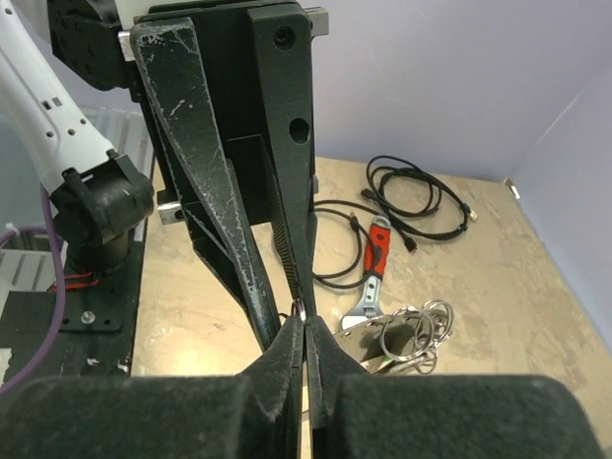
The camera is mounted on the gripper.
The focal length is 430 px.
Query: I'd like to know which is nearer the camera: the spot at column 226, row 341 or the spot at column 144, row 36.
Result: The spot at column 144, row 36.
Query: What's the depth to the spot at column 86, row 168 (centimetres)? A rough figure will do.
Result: 41 centimeters.
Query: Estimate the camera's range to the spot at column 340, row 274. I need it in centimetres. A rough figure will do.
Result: 60 centimeters.
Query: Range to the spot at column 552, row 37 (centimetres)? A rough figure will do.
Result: 70 centimeters.
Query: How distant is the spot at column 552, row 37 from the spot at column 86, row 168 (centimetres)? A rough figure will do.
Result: 73 centimeters.
